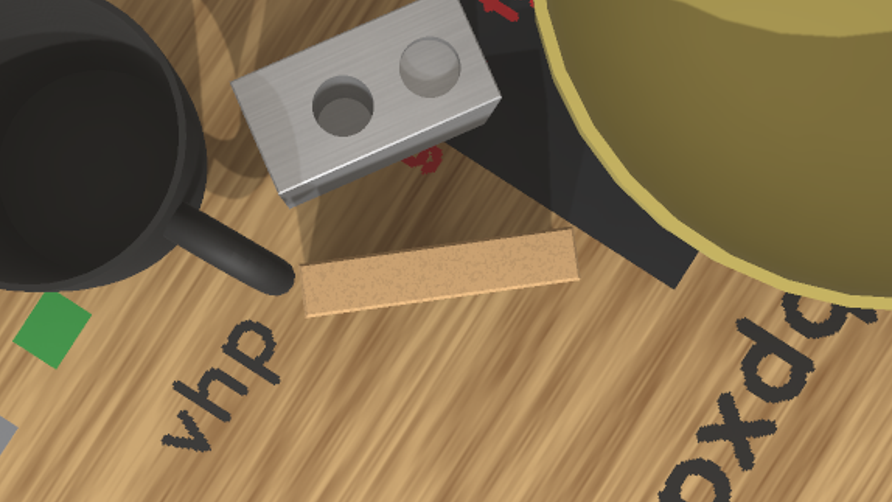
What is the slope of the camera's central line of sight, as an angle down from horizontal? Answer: 85°
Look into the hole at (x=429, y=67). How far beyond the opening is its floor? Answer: 4 mm
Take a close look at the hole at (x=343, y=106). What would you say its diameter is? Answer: 16 mm
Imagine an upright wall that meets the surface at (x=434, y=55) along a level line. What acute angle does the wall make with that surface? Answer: 90°
